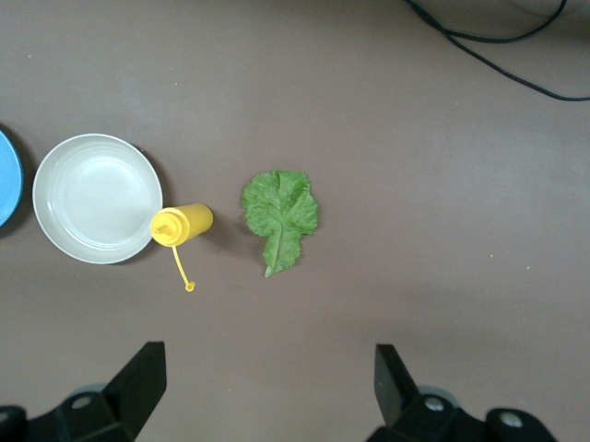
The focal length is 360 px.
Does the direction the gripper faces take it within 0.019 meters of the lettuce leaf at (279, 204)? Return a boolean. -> false
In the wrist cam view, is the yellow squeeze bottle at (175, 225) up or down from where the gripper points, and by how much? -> 0.026 meters up
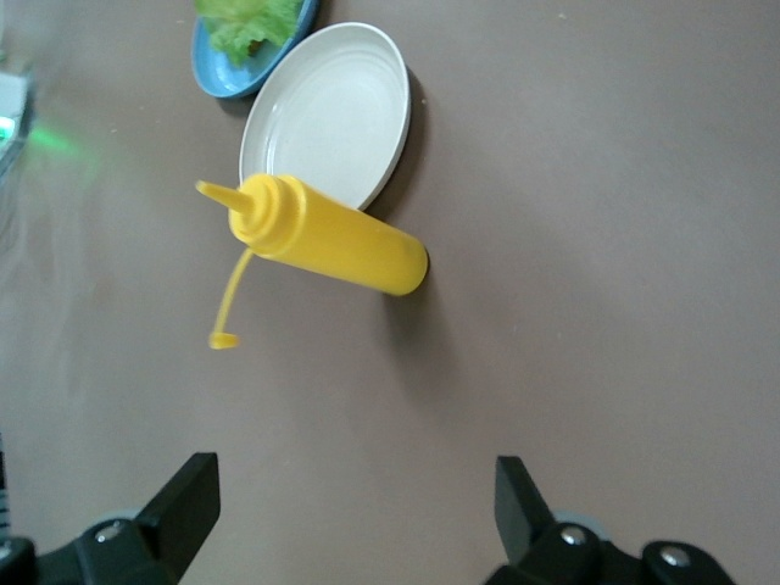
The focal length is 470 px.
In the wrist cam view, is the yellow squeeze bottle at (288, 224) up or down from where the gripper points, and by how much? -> 0.086 meters up
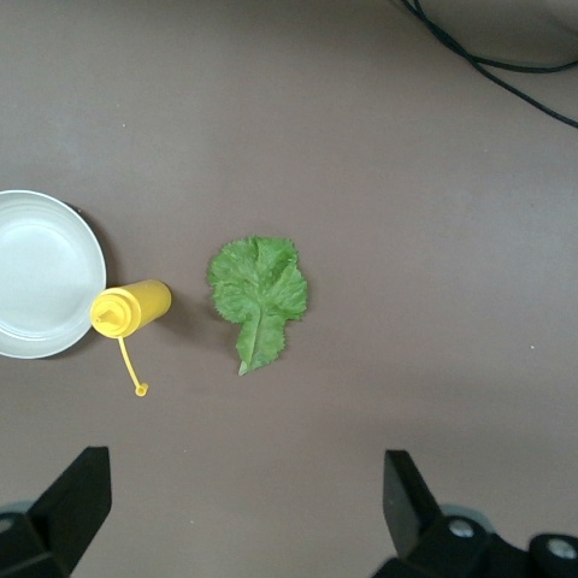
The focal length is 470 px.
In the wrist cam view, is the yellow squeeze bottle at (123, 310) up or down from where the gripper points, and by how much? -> 0.012 meters up
